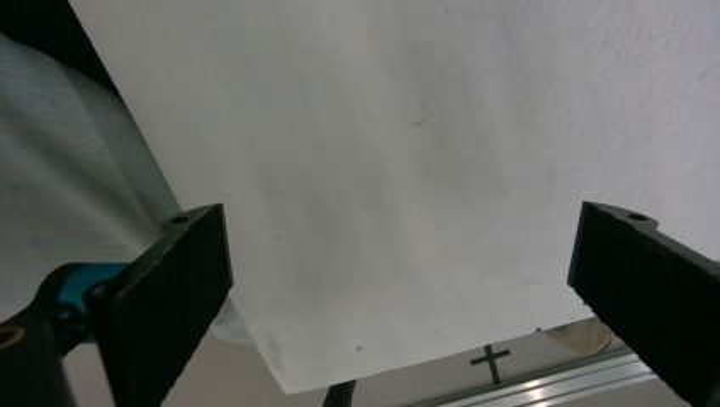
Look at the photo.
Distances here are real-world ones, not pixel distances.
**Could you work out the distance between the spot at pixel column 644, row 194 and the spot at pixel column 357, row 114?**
4.6in

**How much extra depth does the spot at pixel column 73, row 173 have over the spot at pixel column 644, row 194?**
3.1in

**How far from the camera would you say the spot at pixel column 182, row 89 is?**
5.1in

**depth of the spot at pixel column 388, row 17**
4.9in

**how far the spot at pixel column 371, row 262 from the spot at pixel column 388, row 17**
3.6in

